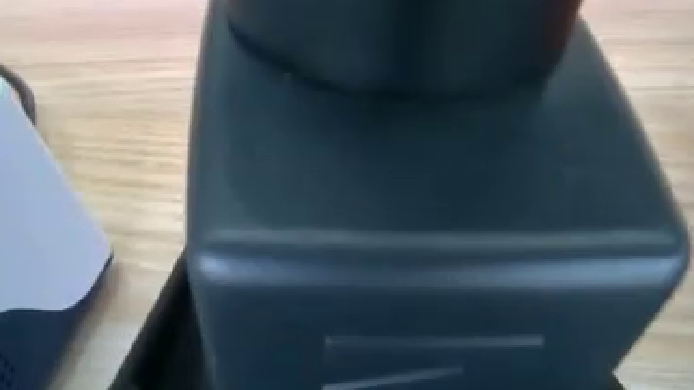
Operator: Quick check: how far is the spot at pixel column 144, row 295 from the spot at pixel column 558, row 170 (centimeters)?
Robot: 14.4 cm.
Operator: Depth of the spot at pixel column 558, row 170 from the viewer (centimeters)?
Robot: 5.5 cm.
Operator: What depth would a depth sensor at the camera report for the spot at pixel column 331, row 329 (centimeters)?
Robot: 5.2 cm.
